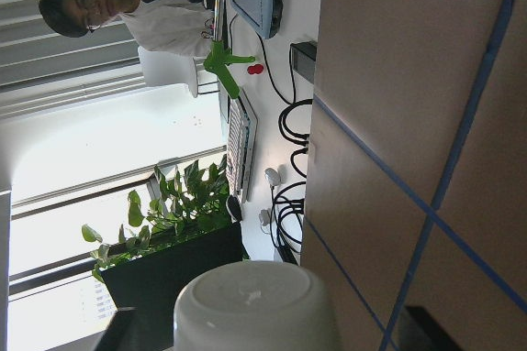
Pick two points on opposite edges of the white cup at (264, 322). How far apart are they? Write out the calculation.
True span ≈ 5.5 cm
Edge pixels: (174, 322), (334, 322)
Apparent span = 334 - 174 = 160 px
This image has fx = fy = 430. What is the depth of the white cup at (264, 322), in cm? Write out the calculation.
Depth = focal length · true span / apparent span = 430 · 5.5 / 160 = 14.8 cm
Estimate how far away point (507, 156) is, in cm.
31.5
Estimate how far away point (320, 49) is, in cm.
53.0
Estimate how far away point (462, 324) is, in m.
0.416
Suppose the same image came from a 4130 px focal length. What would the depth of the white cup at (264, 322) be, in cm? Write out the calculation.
Depth = focal length · true span / apparent span = 4130 · 5.5 / 160 = 142.0 cm
